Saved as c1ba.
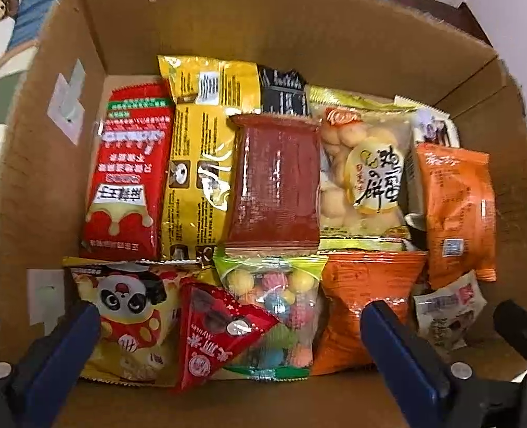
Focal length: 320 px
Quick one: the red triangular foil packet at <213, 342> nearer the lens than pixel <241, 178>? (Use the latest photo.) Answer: Yes.
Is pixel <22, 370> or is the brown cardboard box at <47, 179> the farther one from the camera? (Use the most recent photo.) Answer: The brown cardboard box at <47, 179>.
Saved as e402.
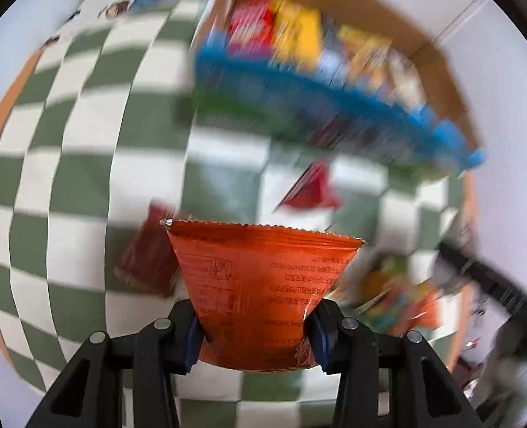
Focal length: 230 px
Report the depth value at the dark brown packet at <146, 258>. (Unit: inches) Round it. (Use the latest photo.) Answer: 7in.
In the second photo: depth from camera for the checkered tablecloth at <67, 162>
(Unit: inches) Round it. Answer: 6in.
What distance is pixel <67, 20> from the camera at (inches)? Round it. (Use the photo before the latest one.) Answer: 5in.
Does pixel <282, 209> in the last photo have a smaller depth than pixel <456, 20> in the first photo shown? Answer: Yes.
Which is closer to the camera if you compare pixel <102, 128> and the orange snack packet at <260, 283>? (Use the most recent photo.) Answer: The orange snack packet at <260, 283>.
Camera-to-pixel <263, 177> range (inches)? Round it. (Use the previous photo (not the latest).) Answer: 7in.
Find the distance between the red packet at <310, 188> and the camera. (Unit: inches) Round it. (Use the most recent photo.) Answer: 8in.
